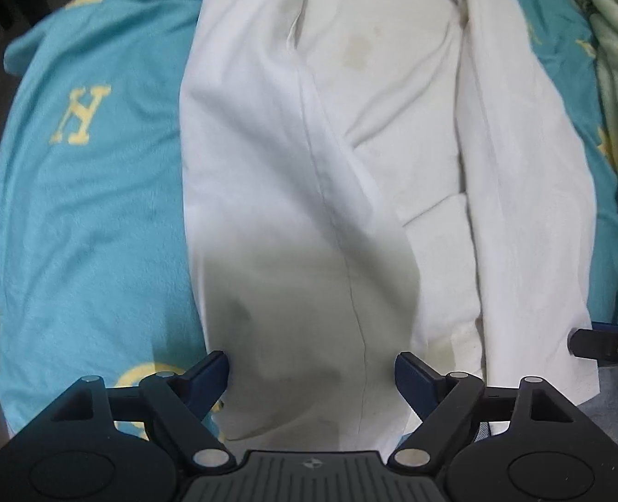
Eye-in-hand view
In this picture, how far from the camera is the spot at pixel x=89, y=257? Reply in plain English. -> The spot at pixel x=89, y=257 is at a depth of 6.7 inches.
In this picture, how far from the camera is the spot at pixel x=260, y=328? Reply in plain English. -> The spot at pixel x=260, y=328 is at a depth of 6.1 inches.
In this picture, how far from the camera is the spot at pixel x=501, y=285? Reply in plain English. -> The spot at pixel x=501, y=285 is at a depth of 7.3 inches.
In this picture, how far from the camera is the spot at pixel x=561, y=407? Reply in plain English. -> The spot at pixel x=561, y=407 is at a depth of 2.6 inches.
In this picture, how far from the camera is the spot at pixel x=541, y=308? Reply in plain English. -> The spot at pixel x=541, y=308 is at a depth of 7.3 inches.
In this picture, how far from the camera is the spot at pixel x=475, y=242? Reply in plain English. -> The spot at pixel x=475, y=242 is at a depth of 7.6 inches.
